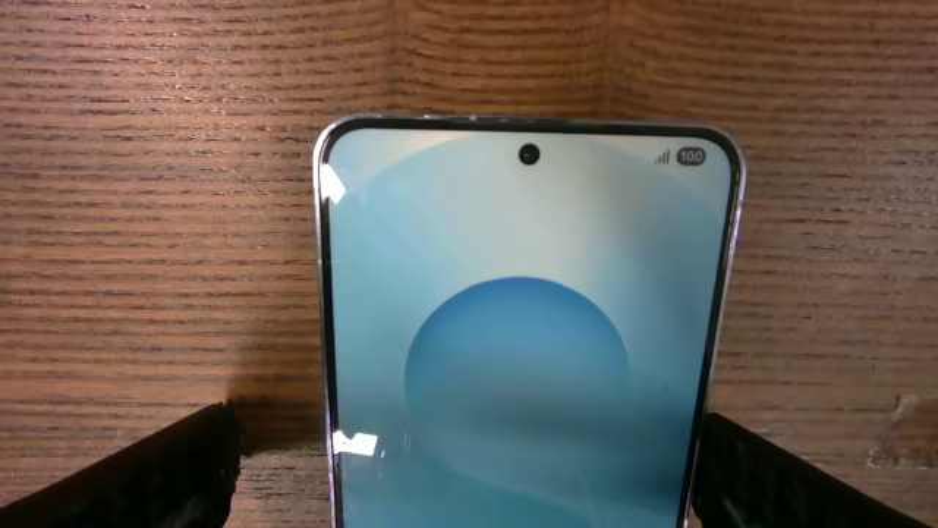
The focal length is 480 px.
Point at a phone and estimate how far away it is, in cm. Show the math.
Pixel: (529, 235)
Edge pixels: (323, 321), (718, 321)
Span in pixels = 718 - 323 = 395 px
True span ~ 7.4 cm
Depth = focal length * true span / span in pixels = 480 * 7.4 / 395 = 9.0 cm
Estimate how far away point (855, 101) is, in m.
0.083
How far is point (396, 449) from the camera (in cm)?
9.3
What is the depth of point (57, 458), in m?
0.100
